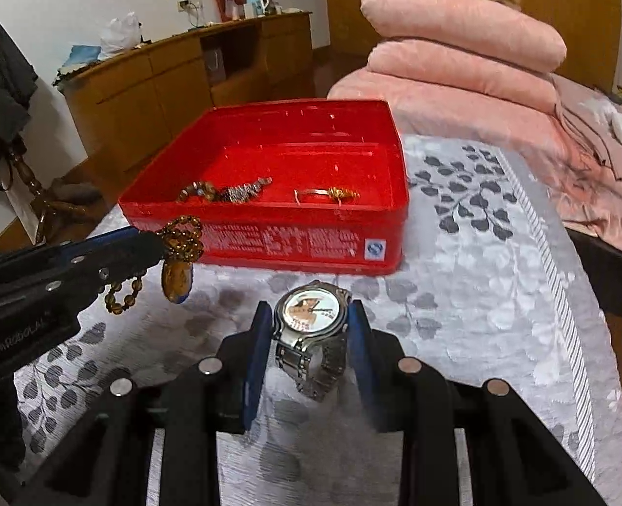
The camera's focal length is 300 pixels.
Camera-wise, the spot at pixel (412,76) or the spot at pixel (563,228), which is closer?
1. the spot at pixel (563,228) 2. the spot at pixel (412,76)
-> 1
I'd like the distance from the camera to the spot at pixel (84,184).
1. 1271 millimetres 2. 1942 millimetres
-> 1
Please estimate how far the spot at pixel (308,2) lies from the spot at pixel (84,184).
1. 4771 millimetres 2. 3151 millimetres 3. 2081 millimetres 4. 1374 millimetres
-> 2
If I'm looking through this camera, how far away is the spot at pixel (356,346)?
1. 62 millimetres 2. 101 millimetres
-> 2
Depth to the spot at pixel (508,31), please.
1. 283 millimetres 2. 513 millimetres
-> 2
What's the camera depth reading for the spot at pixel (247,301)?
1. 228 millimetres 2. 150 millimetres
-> 1
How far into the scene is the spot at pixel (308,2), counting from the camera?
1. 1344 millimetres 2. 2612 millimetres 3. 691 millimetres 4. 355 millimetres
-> 2
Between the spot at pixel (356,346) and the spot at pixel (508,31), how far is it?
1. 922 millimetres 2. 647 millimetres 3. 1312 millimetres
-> 1
